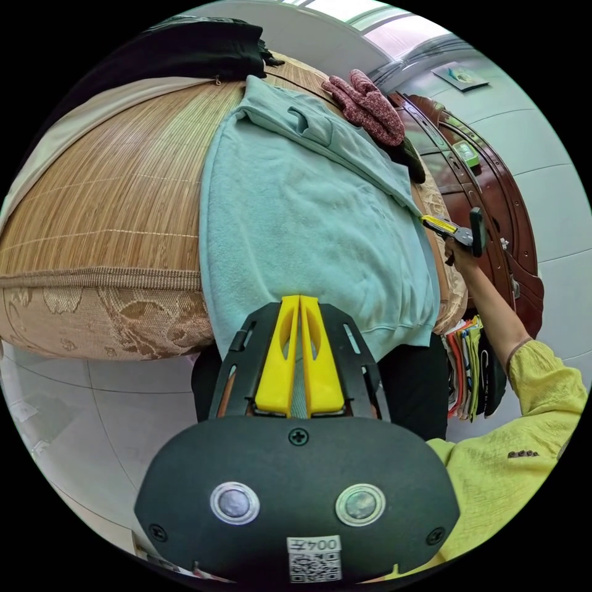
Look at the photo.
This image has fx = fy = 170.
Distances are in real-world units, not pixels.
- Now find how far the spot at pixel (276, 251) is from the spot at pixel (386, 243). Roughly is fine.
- About 24 centimeters, straight-line.
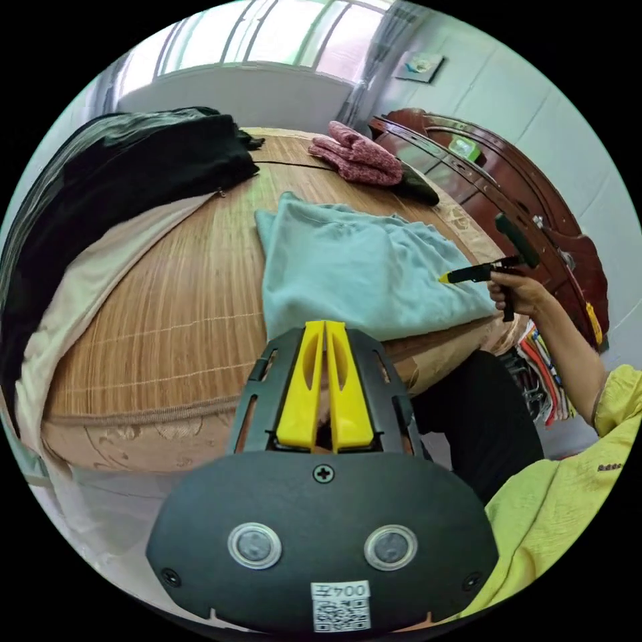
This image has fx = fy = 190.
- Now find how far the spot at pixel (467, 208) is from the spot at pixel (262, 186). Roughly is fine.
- About 111 centimeters, straight-line.
